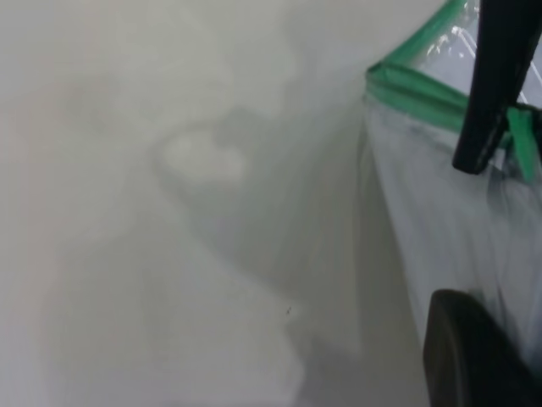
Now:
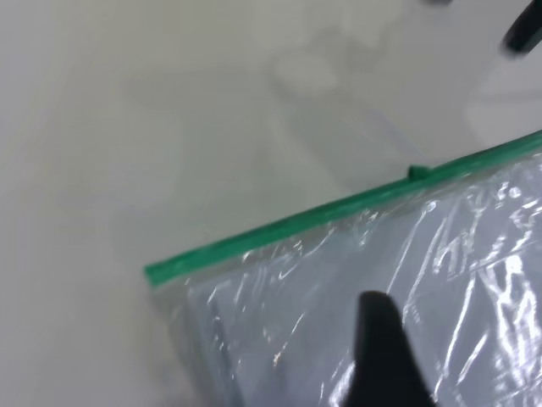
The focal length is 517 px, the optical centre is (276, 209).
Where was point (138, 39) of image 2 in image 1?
out of view
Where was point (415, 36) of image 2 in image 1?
[299, 45]
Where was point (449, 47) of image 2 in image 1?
[338, 53]
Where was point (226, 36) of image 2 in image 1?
[77, 76]
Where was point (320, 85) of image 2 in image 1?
[196, 118]
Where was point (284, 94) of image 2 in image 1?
[155, 135]
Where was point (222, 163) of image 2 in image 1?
[84, 233]
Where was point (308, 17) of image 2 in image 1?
[174, 39]
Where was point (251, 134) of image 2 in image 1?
[118, 190]
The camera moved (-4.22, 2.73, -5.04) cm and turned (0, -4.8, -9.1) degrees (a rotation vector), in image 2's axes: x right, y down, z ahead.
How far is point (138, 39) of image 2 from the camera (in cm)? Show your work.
In image 1: out of view, so can't triangulate
Estimated depth ~ 35.8 cm
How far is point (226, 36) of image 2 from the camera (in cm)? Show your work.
In image 1: (77, 76)
Lens distortion: small
Without the rotation = (77, 76) rotated by (0, 4.8, 9.1) degrees = (148, 54)
Shift in x = 148 - 226 = -78 px
Pixels from centre = 148 - 276 = -128 px
Depth = (focal length * move right - pixels from centre * move ahead) / shift = (517 * (-4.22) - (-128) * (-5.04)) / (-78) = (-2181.74 - 645.12) / (-78) = -2826.86 / (-78) = 36.2 cm
